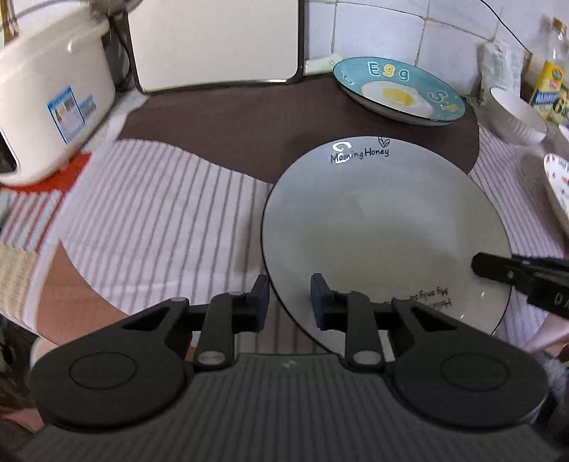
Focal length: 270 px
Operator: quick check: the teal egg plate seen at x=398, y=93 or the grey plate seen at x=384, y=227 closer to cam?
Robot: the grey plate
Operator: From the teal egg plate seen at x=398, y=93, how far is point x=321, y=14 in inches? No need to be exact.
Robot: 7 inches
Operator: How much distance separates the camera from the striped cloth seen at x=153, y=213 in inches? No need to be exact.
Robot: 9 inches
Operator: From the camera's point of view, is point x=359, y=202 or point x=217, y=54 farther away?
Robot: point x=217, y=54
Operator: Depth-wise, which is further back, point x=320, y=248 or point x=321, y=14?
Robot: point x=321, y=14
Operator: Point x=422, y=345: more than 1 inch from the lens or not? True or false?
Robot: true
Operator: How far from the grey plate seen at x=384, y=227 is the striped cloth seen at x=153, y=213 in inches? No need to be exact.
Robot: 8 inches
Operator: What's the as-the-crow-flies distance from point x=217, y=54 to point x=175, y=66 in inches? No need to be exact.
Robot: 3 inches
